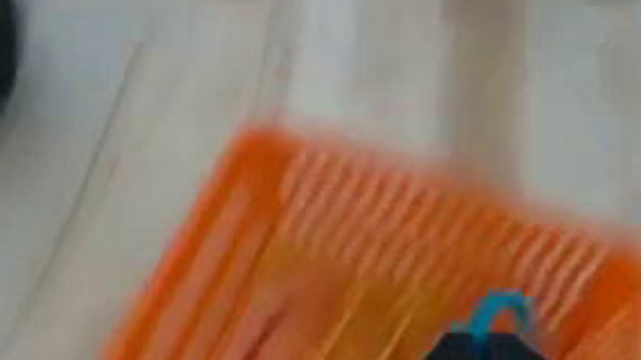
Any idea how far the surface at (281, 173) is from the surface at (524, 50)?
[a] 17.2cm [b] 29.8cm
a
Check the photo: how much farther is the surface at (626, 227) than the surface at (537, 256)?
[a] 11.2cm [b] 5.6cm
b
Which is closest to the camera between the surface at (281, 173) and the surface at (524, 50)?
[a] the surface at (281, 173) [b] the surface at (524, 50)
a
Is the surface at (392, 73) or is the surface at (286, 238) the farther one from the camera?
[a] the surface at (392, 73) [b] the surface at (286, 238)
a
